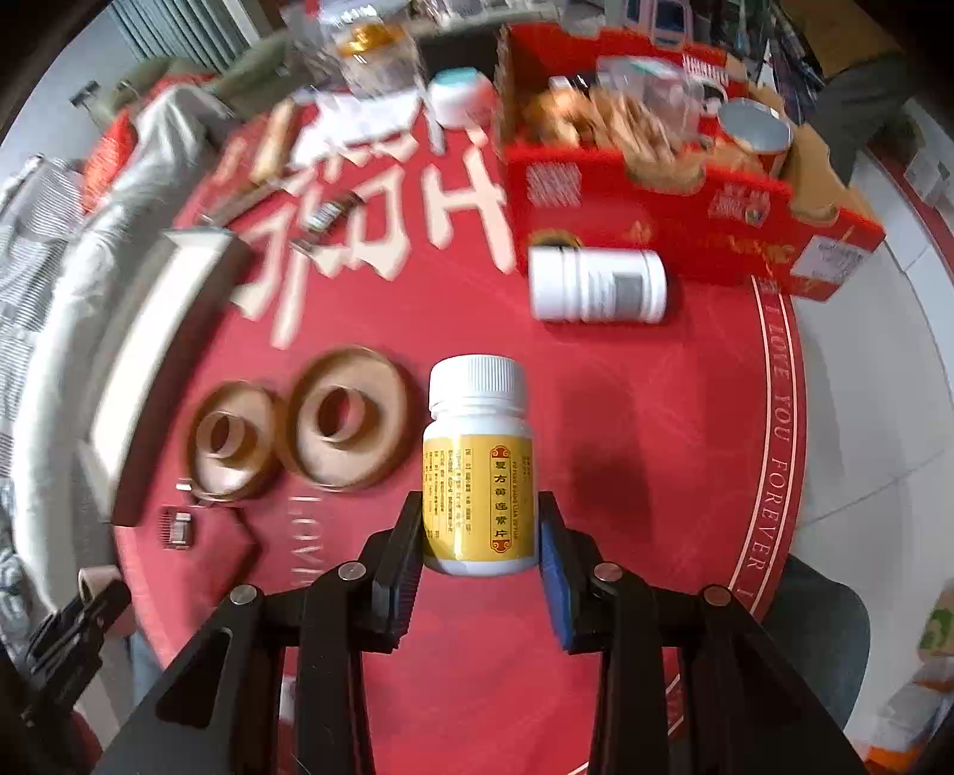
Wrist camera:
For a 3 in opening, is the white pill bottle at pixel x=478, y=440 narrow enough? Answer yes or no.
yes

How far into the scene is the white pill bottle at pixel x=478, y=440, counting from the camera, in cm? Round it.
10 cm

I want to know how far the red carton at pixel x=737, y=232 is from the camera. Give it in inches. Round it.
6 in

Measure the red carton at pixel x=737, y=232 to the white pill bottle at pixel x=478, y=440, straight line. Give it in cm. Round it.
19 cm

